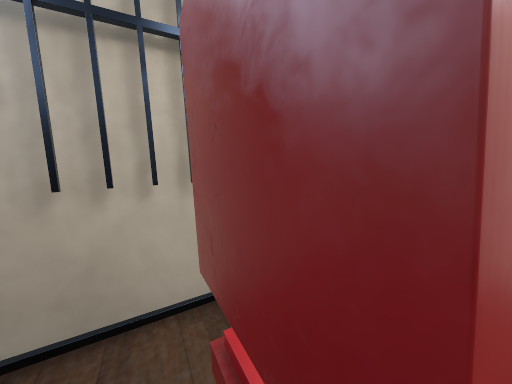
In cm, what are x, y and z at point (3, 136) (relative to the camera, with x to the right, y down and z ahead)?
(-131.9, -29.0, 107.3)

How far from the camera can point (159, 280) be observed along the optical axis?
1.473 m

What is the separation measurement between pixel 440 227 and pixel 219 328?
1.565m

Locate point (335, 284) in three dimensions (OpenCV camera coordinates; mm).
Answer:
(49, 57, 126)

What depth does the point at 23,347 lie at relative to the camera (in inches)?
45.58

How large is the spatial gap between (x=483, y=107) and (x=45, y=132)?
154.8 cm

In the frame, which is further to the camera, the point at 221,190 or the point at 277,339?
the point at 221,190

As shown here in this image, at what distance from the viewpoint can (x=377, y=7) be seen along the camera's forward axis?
0.296ft

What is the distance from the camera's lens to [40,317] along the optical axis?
46.61 inches

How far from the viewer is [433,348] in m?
0.084

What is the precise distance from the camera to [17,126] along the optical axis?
1095 millimetres

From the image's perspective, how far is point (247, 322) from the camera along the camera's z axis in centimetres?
26.1

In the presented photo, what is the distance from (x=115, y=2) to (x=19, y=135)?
0.963 m

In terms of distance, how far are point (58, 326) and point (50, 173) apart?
91.7cm

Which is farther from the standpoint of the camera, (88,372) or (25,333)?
(25,333)

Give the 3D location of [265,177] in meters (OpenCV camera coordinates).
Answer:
(0.009, -0.013, 0.188)

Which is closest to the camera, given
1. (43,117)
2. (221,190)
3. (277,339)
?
(277,339)

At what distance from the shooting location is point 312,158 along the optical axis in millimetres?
133

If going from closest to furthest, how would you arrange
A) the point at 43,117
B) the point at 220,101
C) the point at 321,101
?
the point at 321,101, the point at 220,101, the point at 43,117

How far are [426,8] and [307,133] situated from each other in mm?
72

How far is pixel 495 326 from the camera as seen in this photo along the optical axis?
0.084 meters

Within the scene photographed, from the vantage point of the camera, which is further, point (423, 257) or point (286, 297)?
point (286, 297)

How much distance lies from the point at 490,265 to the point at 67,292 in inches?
70.02
